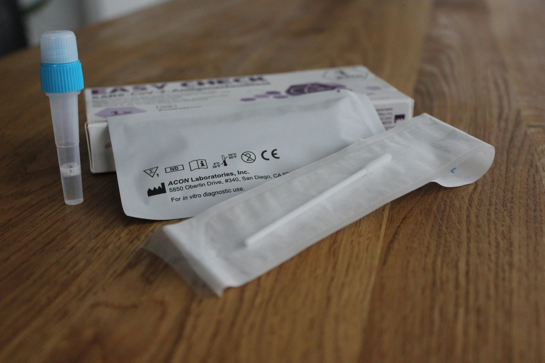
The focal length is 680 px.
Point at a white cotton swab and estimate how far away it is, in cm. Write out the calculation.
Location: (318, 199)
Opposite edges: (245, 244), (391, 156)
Size in pixels = sqrt((391 - 245)**2 + (244 - 156)**2) = 170 px
True size ~ 5.5 cm
Depth = focal length * true size / size in pixels = 680 * 5.5 / 170 = 22.0 cm
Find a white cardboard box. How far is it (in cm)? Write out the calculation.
Location: (231, 93)
Opposite edges: (87, 115), (411, 98)
Size in pixels = sqrt((411 - 87)**2 + (115 - 98)**2) = 324 px
True size ~ 14.2 cm
Depth = focal length * true size / size in pixels = 680 * 14.2 / 324 = 29.8 cm
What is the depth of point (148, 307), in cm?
18.9
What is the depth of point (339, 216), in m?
0.216
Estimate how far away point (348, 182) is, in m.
0.226
